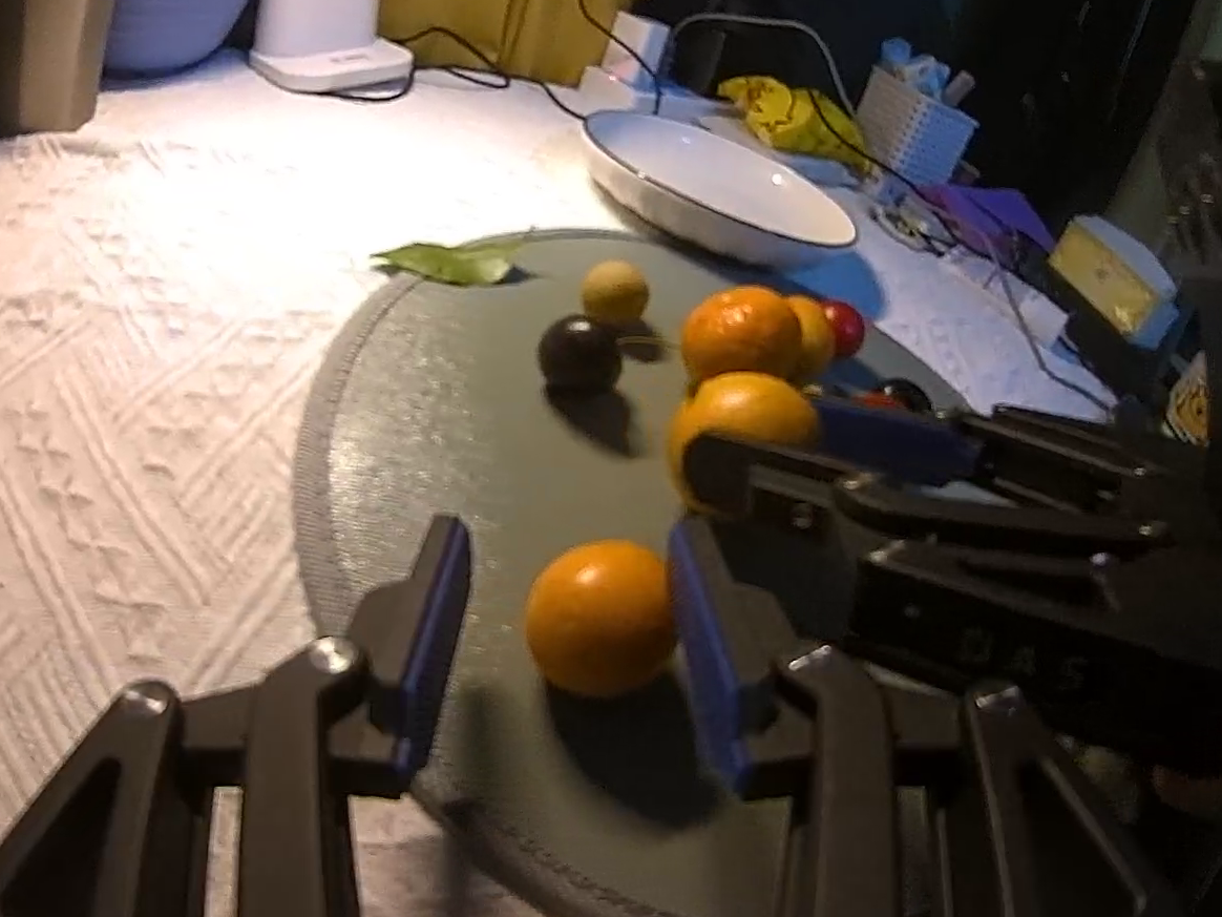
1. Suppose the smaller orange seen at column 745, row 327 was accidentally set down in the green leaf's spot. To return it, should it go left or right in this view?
right
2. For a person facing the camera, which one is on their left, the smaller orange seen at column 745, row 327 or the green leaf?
the smaller orange
